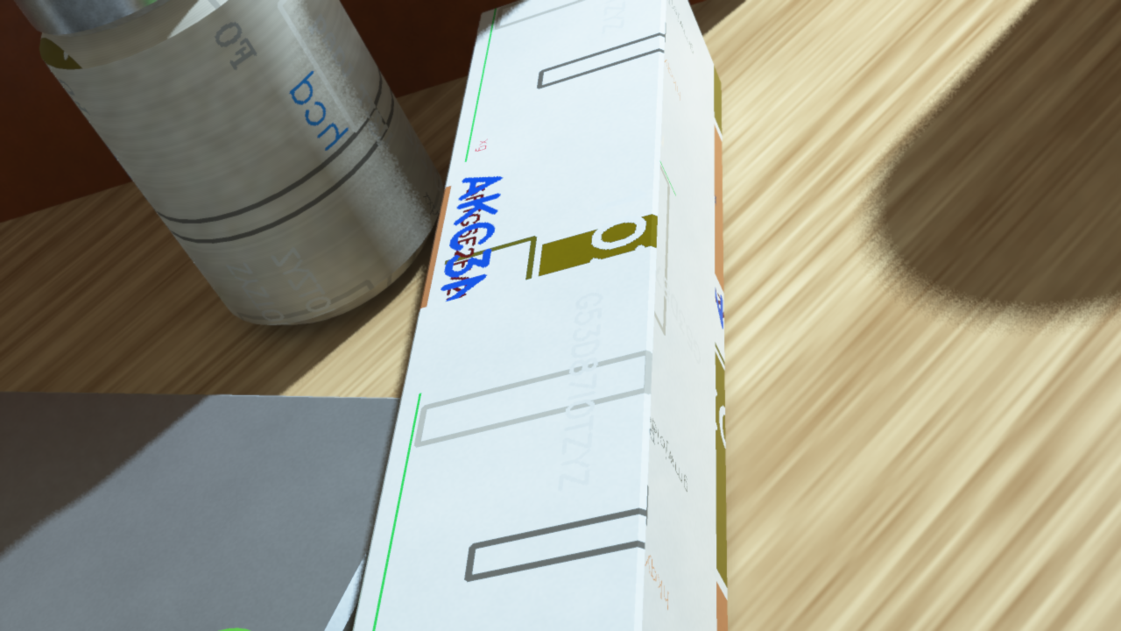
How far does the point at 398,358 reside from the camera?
333 mm

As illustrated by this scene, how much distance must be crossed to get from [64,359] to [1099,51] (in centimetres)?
26.1

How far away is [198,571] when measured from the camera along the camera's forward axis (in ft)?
0.95

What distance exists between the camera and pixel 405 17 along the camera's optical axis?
1.318 feet

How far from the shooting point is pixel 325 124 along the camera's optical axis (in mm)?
324

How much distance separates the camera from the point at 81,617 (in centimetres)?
29.3

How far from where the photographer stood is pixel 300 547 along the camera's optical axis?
282 mm

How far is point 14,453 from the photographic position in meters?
0.34

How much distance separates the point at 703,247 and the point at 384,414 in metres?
0.07

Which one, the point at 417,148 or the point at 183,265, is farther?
the point at 183,265

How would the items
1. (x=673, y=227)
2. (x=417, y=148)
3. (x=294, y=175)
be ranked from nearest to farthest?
(x=673, y=227) < (x=294, y=175) < (x=417, y=148)

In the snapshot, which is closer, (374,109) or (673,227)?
(673,227)

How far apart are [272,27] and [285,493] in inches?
3.76

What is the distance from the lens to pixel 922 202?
0.30 m

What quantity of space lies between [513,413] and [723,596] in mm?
46

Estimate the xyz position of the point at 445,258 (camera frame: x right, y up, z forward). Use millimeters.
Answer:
(-22, 11, 283)

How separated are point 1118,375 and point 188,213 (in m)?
0.20

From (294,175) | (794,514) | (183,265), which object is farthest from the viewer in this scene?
(183,265)

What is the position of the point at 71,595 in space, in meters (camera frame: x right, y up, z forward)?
(-0.097, -0.056, 0.299)

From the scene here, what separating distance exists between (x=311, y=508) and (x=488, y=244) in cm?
6.1

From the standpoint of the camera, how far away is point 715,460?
26.3 centimetres

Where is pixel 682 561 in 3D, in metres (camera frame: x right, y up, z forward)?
(0.019, -0.037, 0.229)
